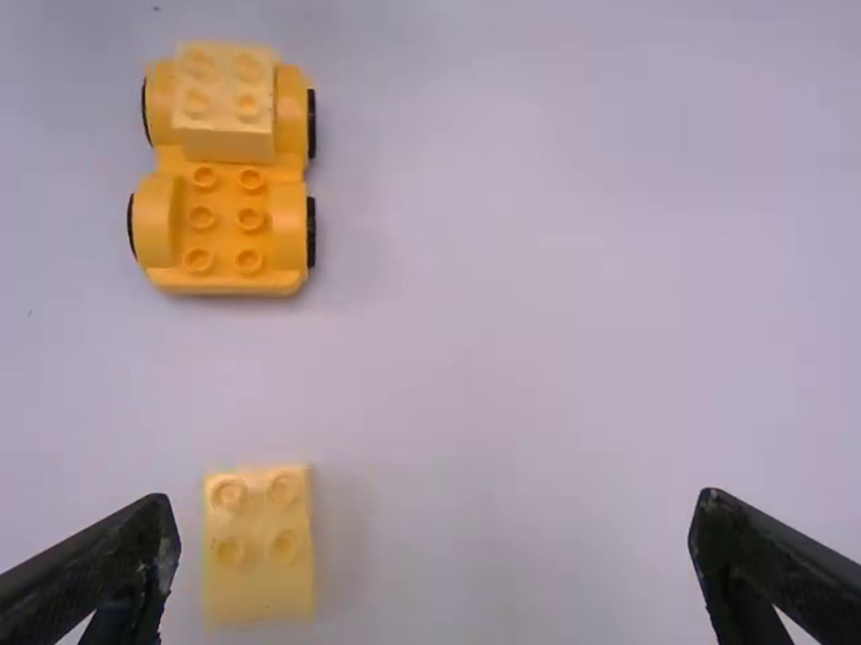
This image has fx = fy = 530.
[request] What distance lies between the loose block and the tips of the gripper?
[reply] Around 8.8cm to the loose block.
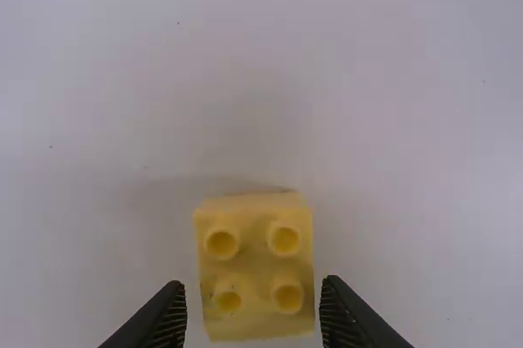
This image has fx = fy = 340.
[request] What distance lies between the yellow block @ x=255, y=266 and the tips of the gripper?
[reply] Around 1.3cm to the yellow block @ x=255, y=266.
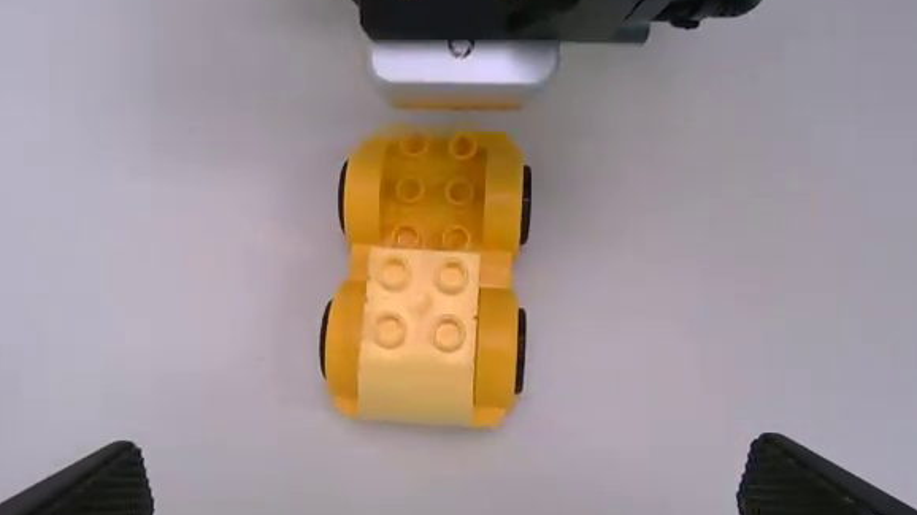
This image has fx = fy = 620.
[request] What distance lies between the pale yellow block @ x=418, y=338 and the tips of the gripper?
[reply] Around 7.4cm to the pale yellow block @ x=418, y=338.
